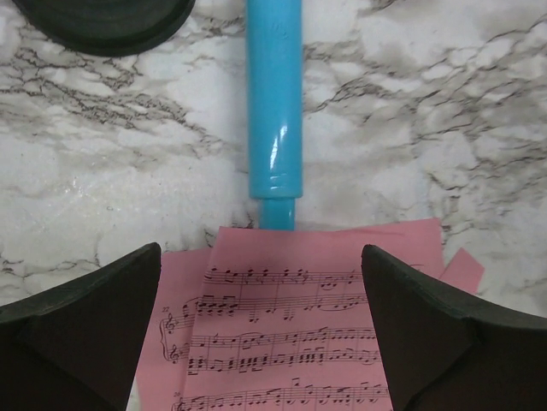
Which gripper side, left or right, should face away from the pink page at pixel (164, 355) for a sideways push, as the camera sees it? Format: JSON
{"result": "right"}
Approaching the light-blue tube to sweep it over to the pink page: come at it from the right or left, in camera terms? Format: JSON
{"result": "right"}
